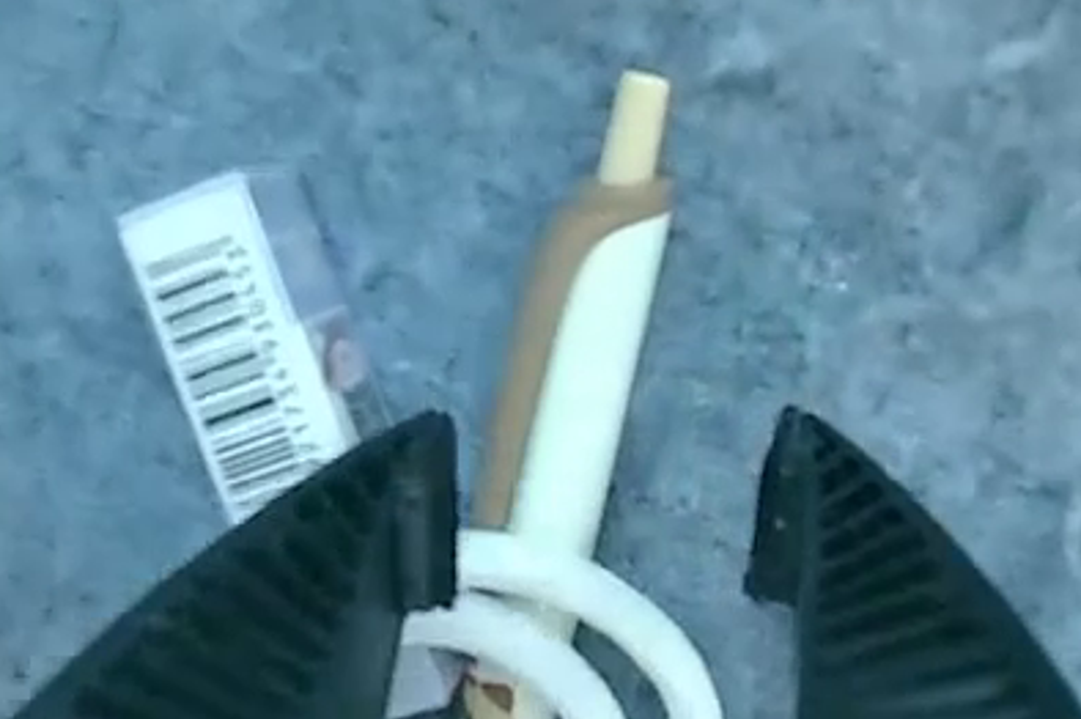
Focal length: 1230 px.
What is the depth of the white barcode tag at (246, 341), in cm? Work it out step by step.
True size ≈ 2.0 cm
Opposite edges: (171, 371), (345, 304)
Size in pixels = √((345 - 171)² + (371 - 304)²) = 186 px
Depth = focal length × true size / size in pixels = 1230 × 2.0 / 186 = 13.2 cm
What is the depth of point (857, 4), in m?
0.129
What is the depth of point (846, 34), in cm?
12.9
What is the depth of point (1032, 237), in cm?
12.7
